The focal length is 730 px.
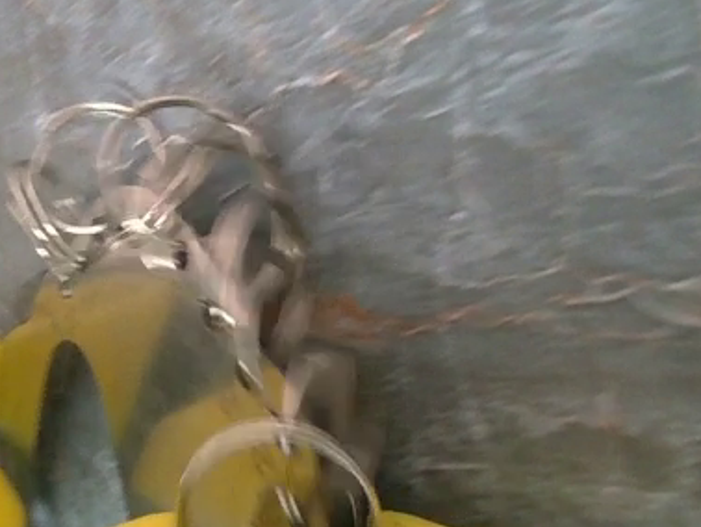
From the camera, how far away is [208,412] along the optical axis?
98 millimetres

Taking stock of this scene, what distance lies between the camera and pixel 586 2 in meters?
0.07

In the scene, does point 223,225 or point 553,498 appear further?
point 223,225

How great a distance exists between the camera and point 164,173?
0.12 m

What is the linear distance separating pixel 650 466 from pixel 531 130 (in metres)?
0.04

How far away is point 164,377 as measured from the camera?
4.15 inches

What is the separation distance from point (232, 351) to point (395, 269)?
2.4 centimetres

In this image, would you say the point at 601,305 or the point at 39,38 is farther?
the point at 39,38

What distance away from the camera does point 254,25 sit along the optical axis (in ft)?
0.34

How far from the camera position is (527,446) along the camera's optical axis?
0.08 metres

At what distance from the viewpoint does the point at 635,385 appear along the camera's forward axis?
0.07 meters

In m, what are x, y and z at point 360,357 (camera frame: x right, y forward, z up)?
(0.001, 0.097, -0.012)

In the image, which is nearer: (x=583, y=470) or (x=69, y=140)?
(x=583, y=470)

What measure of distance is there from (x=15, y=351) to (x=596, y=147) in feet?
0.40

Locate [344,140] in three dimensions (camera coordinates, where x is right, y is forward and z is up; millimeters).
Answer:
(-1, 95, 16)

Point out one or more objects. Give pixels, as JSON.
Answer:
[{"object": "split ring", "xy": [230, 448]}]

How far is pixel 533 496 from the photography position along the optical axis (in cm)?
8.4

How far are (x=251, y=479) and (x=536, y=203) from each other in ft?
0.16
